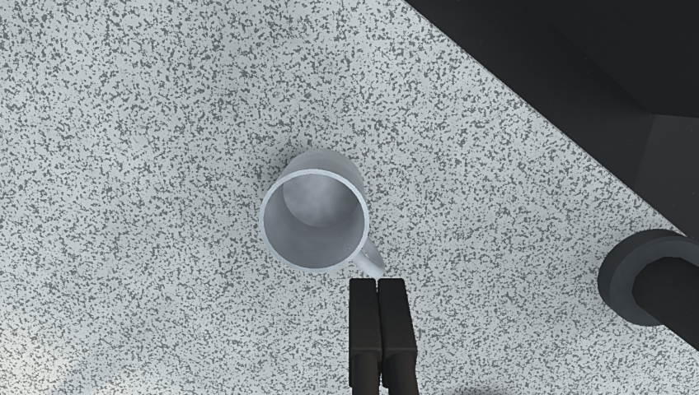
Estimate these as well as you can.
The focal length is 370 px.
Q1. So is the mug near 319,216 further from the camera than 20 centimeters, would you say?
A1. Yes

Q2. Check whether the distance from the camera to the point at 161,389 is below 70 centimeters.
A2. Yes

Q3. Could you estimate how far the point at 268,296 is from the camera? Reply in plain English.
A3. It's roughly 34.7 centimeters from the lens.

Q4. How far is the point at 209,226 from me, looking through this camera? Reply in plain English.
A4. The depth is 32.6 centimeters.

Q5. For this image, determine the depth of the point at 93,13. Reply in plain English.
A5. 27.7 centimeters or so.

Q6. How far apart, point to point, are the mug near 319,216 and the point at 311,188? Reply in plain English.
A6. Looks like 2.6 centimeters.

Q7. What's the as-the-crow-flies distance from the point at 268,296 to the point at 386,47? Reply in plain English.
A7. It's about 24.2 centimeters.

